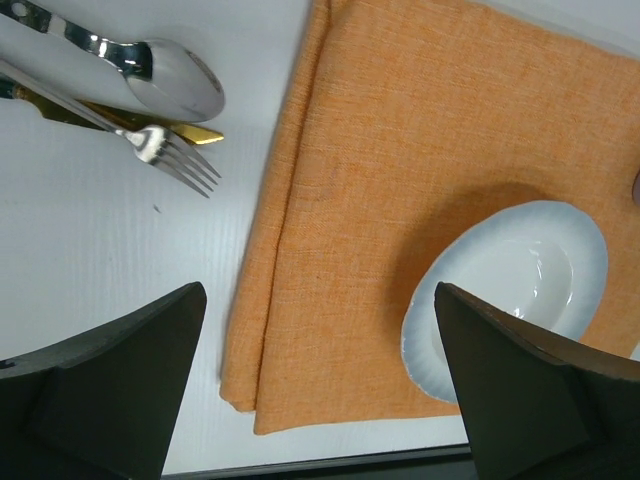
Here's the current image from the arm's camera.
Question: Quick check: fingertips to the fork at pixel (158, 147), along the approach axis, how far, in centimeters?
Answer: 12.9

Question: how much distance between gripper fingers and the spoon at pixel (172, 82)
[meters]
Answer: 0.157

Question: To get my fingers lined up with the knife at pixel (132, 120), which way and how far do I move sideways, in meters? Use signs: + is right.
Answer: -0.117

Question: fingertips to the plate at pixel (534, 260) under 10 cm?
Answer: No.

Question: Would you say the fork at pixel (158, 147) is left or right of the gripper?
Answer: left

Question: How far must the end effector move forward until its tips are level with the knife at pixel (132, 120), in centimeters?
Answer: 13.3

